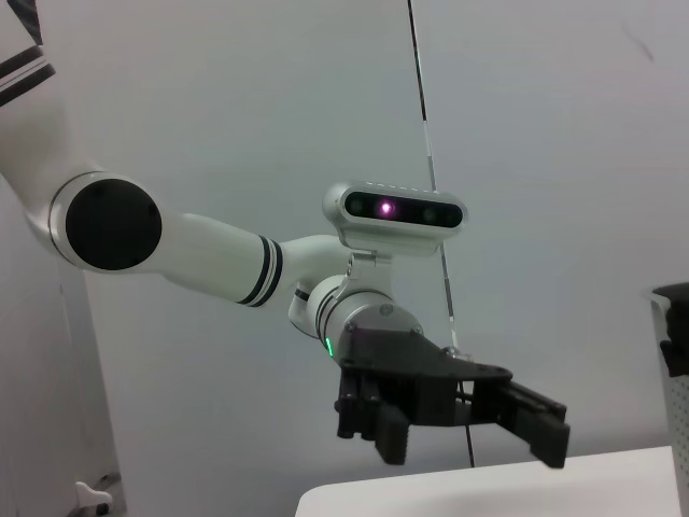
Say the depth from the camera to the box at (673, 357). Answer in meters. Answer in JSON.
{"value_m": 0.432}
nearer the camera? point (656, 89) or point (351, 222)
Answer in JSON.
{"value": "point (351, 222)"}
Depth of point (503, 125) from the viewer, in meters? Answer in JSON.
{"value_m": 0.713}
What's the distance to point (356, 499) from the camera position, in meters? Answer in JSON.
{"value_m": 0.678}
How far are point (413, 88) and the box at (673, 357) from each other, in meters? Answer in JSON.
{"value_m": 0.404}
